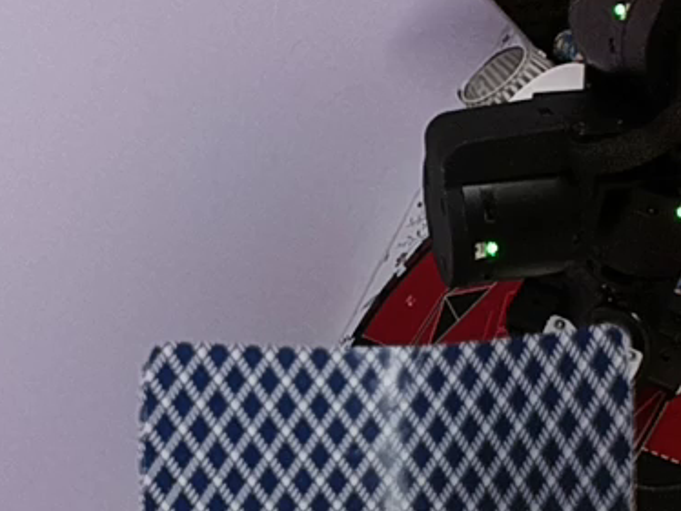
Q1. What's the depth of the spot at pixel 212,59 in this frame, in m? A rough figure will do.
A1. 0.63 meters

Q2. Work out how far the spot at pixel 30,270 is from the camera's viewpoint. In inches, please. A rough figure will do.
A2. 21 inches

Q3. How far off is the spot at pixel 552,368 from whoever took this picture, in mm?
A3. 63 millimeters

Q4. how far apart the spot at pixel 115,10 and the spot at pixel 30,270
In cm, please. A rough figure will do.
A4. 28 centimeters

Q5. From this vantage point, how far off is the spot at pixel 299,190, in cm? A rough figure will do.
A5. 67 centimeters

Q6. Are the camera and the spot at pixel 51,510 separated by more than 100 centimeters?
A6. no

